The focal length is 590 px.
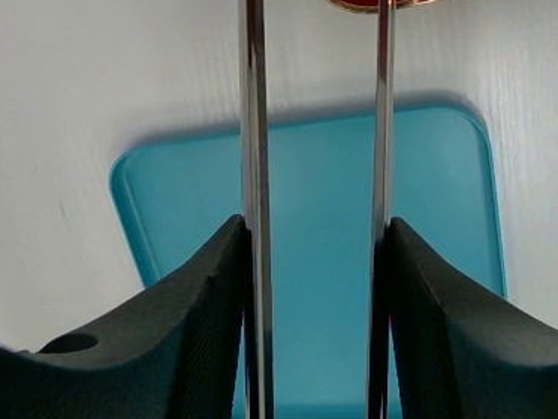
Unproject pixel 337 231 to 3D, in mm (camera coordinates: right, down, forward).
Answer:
(29, 10, 292)

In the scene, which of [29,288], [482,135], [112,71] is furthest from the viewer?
[29,288]

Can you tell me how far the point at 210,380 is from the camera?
0.290ft

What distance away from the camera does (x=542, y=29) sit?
226mm

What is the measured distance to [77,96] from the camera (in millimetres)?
296

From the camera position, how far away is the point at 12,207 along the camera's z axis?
339 mm

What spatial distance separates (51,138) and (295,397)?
0.645 ft

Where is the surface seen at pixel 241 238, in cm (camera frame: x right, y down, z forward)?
(-0.8, 0.6, 13.4)

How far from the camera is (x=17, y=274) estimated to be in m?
0.361

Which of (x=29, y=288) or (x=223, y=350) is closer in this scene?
(x=223, y=350)

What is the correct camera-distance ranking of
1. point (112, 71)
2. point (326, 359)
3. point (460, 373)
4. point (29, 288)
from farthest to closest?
1. point (29, 288)
2. point (326, 359)
3. point (112, 71)
4. point (460, 373)

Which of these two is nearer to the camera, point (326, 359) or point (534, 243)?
point (534, 243)

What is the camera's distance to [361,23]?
0.800ft

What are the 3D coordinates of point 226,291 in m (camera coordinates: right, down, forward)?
(-0.009, 0.014, 0.107)

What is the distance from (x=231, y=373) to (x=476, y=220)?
194 mm

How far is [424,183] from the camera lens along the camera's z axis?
0.269 metres

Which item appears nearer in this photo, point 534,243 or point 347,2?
point 347,2

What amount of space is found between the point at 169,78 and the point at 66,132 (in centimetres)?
6.7

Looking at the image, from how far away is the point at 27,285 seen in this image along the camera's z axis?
363 mm

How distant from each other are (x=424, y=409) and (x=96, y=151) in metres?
0.257

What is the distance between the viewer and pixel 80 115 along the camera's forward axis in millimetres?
301

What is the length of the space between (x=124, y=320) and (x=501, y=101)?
20.3 cm

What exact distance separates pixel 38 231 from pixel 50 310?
0.054 m
